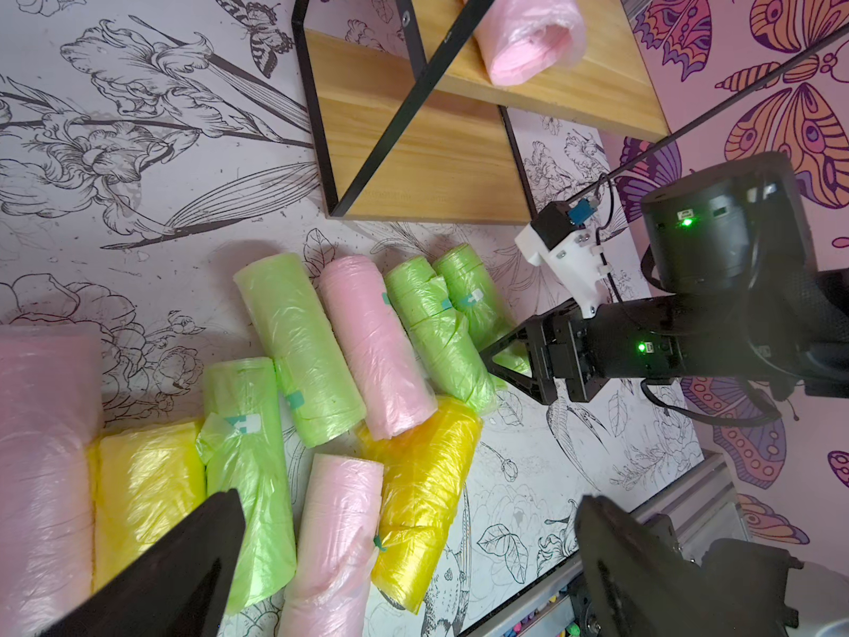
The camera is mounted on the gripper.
(1) To get to the lime green roll seen at x=239, y=436 in this view, which way must the pink roll seen at x=373, y=341 slide, left or right?
Solution: left
(2) Quick one: the pink roll seen at x=373, y=341 narrower than 8 cm? Answer yes or no.
Solution: yes
(3) If the robot picked up the lime green roll seen at x=239, y=436, would it need to carry it left or right to reach the yellow roll seen at x=426, y=458?
Solution: right
(4) If the robot picked up the pink roll seen at x=373, y=341 and carried it over to the yellow roll seen at x=426, y=458, would it move up or down in the image?
Solution: down
